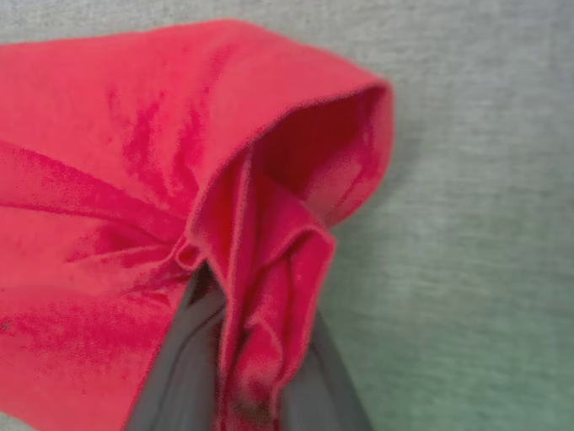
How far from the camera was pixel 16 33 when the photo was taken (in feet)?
0.437

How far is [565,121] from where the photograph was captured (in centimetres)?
9.0

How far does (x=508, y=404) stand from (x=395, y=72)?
76 millimetres

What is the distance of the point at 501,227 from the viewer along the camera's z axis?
3.61 inches

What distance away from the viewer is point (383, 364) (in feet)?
0.317

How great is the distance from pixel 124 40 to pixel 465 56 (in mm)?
89

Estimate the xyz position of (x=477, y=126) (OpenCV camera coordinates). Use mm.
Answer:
(41, -19, 94)

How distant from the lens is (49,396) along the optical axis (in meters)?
0.119

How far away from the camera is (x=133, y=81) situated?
110 millimetres

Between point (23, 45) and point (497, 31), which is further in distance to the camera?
point (23, 45)

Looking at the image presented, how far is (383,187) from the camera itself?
100 mm

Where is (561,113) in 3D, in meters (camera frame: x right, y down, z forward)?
(0.056, -0.021, 0.090)

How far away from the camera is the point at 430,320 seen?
9.4cm

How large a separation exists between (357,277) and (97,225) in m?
0.074

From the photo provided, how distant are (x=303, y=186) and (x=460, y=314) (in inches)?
1.74

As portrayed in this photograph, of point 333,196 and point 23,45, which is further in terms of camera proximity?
point 23,45

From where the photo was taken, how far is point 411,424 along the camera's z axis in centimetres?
9.5

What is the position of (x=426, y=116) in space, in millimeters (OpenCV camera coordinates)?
(31, -22, 97)

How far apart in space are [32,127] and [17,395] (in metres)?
0.086

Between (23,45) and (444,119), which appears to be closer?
(444,119)

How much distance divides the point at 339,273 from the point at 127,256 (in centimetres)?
5.8
